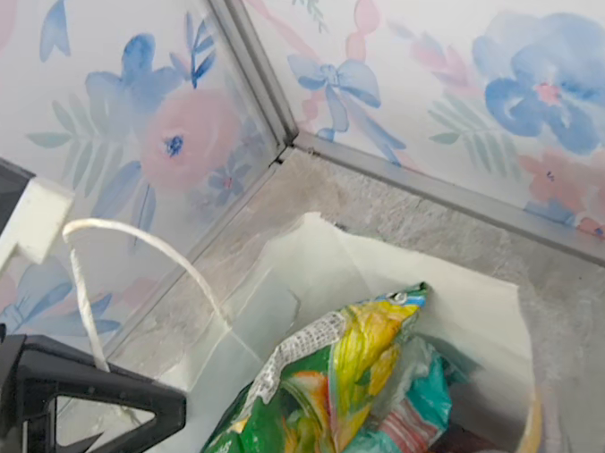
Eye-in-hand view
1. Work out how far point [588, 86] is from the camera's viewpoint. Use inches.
18.3 in
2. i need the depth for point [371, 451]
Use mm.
321 mm
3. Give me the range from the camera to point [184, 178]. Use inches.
30.3 in
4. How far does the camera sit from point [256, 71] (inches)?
30.2 in
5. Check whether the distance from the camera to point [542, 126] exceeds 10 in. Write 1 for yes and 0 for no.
1
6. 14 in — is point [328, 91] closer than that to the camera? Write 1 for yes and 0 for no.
0
